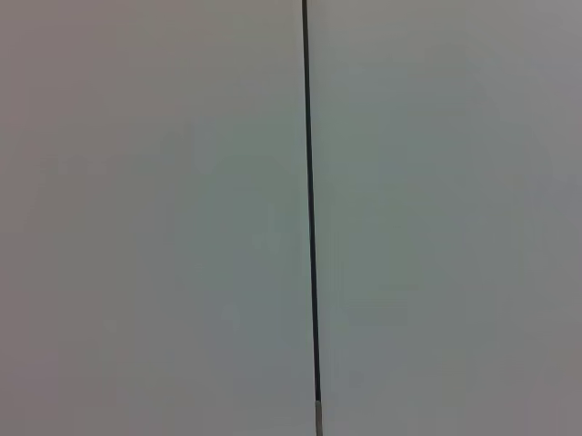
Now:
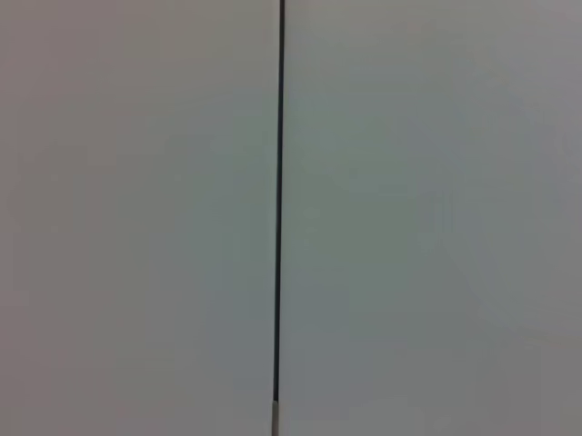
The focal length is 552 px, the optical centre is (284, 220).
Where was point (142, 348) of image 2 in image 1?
[192, 355]
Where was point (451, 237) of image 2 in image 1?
[476, 240]
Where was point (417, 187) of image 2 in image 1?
[442, 195]
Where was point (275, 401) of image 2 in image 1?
[317, 401]
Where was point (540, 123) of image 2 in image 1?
[556, 130]
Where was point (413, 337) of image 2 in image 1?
[445, 336]
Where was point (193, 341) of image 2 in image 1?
[238, 346]
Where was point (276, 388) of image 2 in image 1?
[318, 388]
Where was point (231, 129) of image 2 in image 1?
[265, 149]
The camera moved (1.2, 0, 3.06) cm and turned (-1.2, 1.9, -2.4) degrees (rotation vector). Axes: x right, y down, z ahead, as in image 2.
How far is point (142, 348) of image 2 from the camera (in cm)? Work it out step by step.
Same point in image 1: (192, 355)
Lens distortion: small
Corrected for the turn = (192, 355) rotated by (1.2, -1.9, 2.4) degrees = (168, 339)
Disparity in x = 168 - 142 = 26 px
Pixels from centre = 168 - 284 = -116 px
Depth = (focal length * move right - pixels from centre * move ahead) / disparity = (552 * 1.2 - (-116) * 3.06) / 26 = (662.4 - (-354.96)) / 26 = 1017.36 / 26 = 39.1 cm
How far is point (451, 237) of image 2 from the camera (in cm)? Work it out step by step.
Same point in image 1: (476, 240)
Lens distortion: small
Corrected for the turn = (476, 240) rotated by (1.2, -1.9, 2.4) degrees = (455, 236)
Disparity in x = 455 - 451 = 4 px, too small to triangulate
Depth: about 40.7 cm
